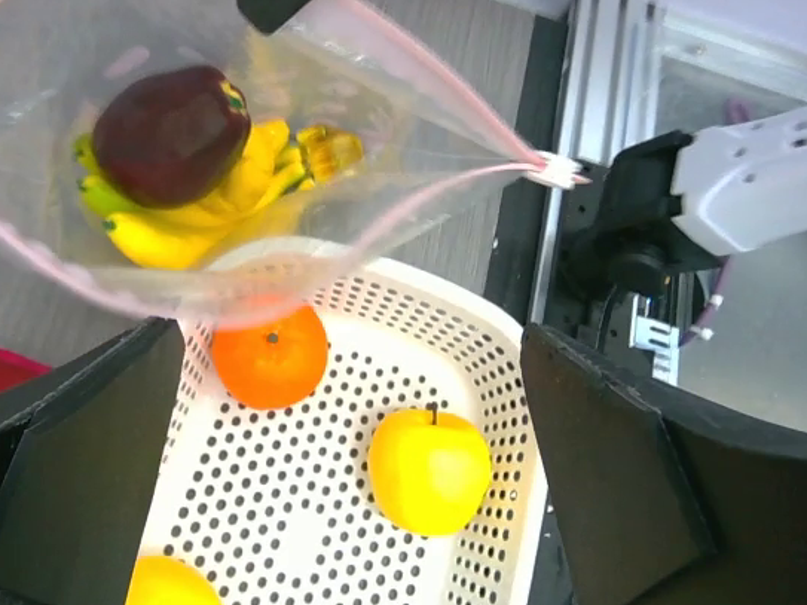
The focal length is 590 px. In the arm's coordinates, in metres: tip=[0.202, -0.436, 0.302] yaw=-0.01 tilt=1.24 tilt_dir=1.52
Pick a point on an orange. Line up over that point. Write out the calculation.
Orange: at (269, 366)
Where the gripper would land: (303, 427)
Offset right in the picture: about -0.023 m
Offset up in the picture: about 0.030 m
Picture right, in the arm's axes = (cos(yaw), sin(yaw)) = (cos(-0.01), sin(-0.01)) = (1.000, -0.010)
Picture up, in the arm's axes = (-sin(yaw), cos(yaw)) = (0.010, 1.000)
Move = offset right * picture right + offset up * picture up = -0.023 * (1.000, -0.010) + 0.030 * (0.010, 1.000) = (-0.023, 0.030) m
Goal = tip + move = (0.202, -0.436) + (-0.023, 0.030) = (0.179, -0.406) m
Distance to move = sqrt((-0.023)^2 + 0.030^2) = 0.038 m
Lined up before moving (within 0.02 m)? 0.038 >= 0.02, so no
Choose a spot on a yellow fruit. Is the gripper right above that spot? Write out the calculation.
Yellow fruit: at (428, 458)
Where the gripper would land: (303, 427)
Offset right in the picture: about 0.073 m
Offset up in the picture: about -0.023 m
Picture right, in the arm's axes = (cos(yaw), sin(yaw)) = (cos(-0.01), sin(-0.01)) = (1.000, -0.010)
Picture up, in the arm's axes = (-sin(yaw), cos(yaw)) = (0.010, 1.000)
Move = offset right * picture right + offset up * picture up = 0.073 * (1.000, -0.010) + (-0.023) * (0.010, 1.000) = (0.073, -0.024) m
Goal = tip + move = (0.202, -0.436) + (0.073, -0.024) = (0.275, -0.460) m
Distance to move = sqrt(0.073^2 + (-0.024)^2) = 0.077 m
Lined up (within 0.02 m)? 0.077 >= 0.02, so no
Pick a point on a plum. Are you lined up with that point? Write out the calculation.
Plum: at (168, 138)
Where the gripper would land: (303, 427)
Offset right in the picture: about -0.080 m
Offset up in the picture: about 0.132 m
Picture right, in the arm's axes = (cos(yaw), sin(yaw)) = (cos(-0.01), sin(-0.01)) = (1.000, -0.010)
Picture up, in the arm's axes = (-sin(yaw), cos(yaw)) = (0.010, 1.000)
Move = offset right * picture right + offset up * picture up = -0.080 * (1.000, -0.010) + 0.132 * (0.010, 1.000) = (-0.079, 0.133) m
Goal = tip + move = (0.202, -0.436) + (-0.079, 0.133) = (0.123, -0.303) m
Distance to move = sqrt((-0.079)^2 + 0.133^2) = 0.155 m
Lined up (within 0.02 m)? 0.155 >= 0.02, so no
